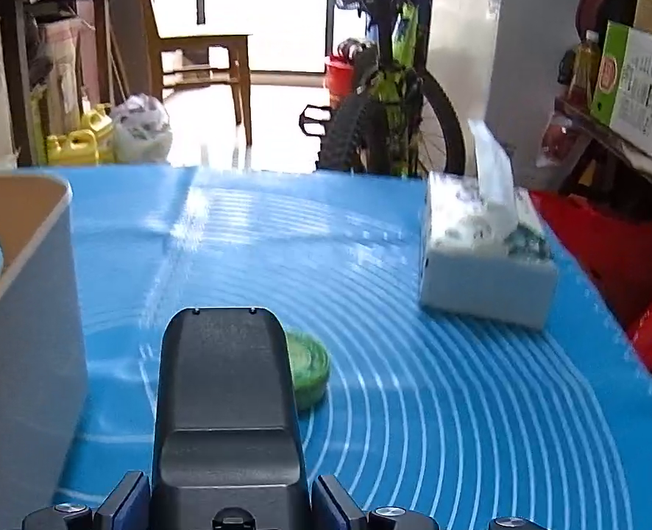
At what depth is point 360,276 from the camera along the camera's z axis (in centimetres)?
39.7

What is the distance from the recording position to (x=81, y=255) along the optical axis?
0.39 metres

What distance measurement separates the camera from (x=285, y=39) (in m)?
3.02

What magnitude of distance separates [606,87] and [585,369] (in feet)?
2.85

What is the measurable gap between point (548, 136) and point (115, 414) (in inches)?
50.59

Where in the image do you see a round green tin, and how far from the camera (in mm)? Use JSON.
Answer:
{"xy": [310, 368], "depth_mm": 276}

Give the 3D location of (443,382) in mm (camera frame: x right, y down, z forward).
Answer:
(68, 65, 305)

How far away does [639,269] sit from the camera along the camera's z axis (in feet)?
3.02

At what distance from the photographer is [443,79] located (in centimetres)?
173.9

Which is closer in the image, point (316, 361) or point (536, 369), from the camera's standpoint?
point (316, 361)

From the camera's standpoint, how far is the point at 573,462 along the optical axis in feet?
0.86

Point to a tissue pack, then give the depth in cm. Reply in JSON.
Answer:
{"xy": [486, 258], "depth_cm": 34.3}

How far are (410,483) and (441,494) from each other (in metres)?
0.02

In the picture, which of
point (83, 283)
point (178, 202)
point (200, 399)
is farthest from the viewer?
point (178, 202)

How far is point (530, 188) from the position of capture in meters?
1.45

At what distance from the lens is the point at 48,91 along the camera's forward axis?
136.2cm

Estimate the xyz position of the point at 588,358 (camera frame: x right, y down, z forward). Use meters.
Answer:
(0.180, 0.055, 0.341)

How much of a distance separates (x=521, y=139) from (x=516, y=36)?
27.7cm

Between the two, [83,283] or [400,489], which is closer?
[400,489]
